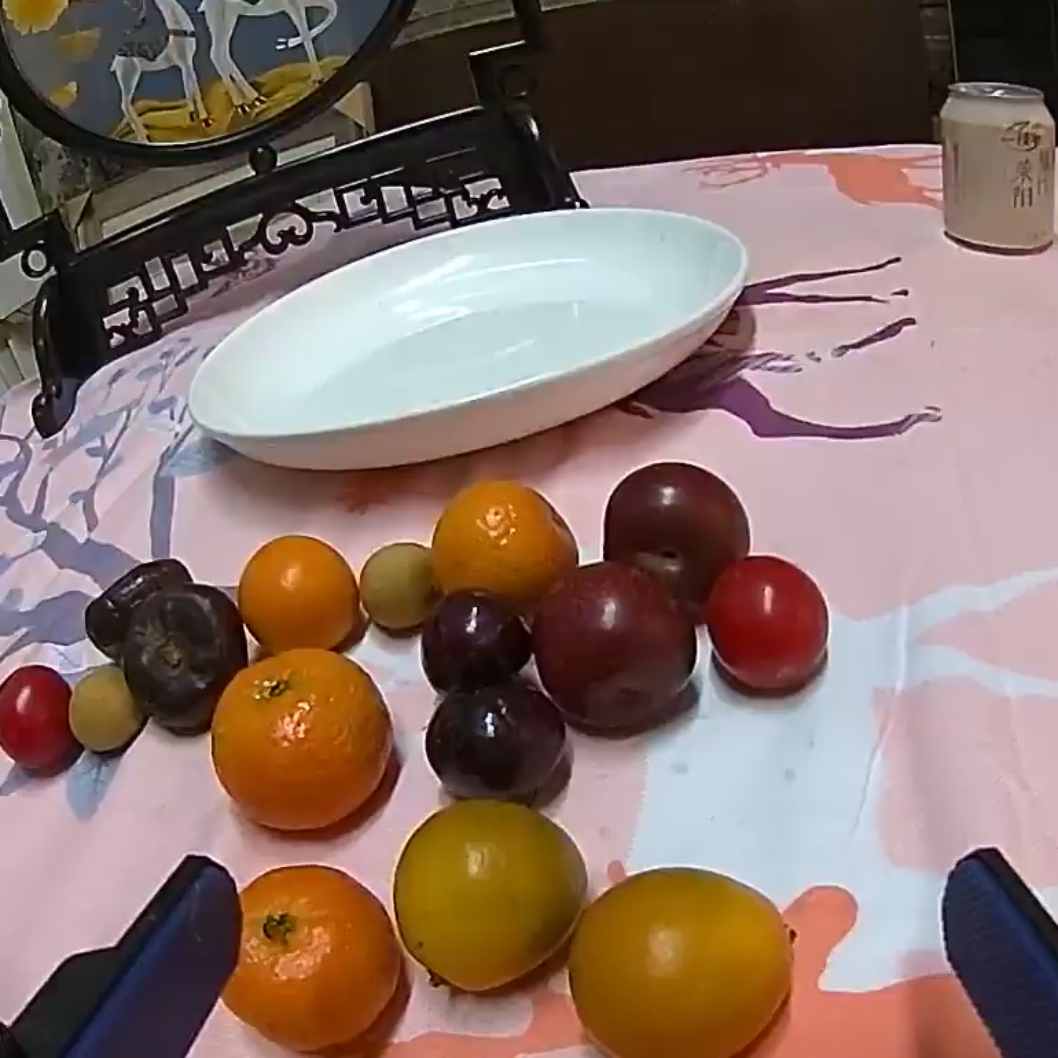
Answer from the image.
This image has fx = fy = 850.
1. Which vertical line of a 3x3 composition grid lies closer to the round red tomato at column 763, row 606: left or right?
right
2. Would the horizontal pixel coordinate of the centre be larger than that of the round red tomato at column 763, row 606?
no
